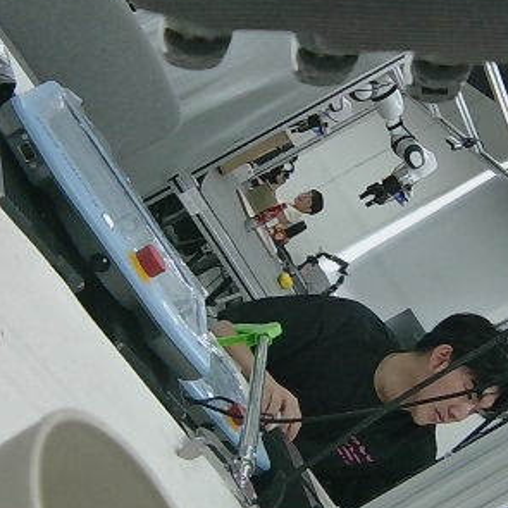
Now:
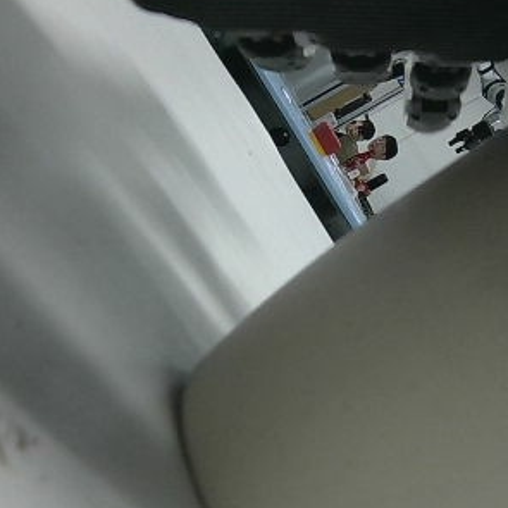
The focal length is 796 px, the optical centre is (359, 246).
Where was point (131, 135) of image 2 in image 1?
out of view
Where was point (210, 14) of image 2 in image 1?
on the gripper
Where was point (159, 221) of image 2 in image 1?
out of view
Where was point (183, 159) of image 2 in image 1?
out of view
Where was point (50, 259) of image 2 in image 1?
out of view
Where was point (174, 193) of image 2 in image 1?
out of view
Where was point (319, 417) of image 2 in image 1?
out of view
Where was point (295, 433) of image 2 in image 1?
out of view
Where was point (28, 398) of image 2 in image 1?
out of view
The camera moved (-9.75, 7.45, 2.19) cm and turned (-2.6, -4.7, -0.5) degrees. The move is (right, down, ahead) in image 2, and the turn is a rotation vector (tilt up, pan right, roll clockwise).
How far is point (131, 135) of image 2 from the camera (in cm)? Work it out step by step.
Match in image 1: out of view, so can't triangulate
Depth by eye: about 22.0 cm
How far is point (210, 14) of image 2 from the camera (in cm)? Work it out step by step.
Match in image 1: it moves with the camera, so can't triangulate
Depth by eye: about 9.1 cm
